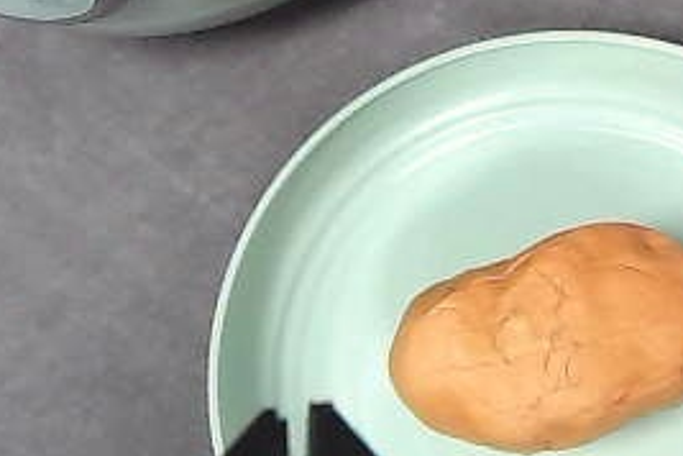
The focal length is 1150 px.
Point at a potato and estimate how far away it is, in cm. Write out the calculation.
Pixel: (597, 326)
Endpoints: (527, 248), (603, 431)
Span in pixels = √((603 - 527)² + (431 - 248)²) = 198 px
True span ≈ 5.0 cm
Depth = focal length × true span / span in pixels = 1150 × 5.0 / 198 = 29.0 cm
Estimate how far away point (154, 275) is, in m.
0.392
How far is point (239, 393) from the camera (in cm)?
34.6
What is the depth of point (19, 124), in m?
0.429
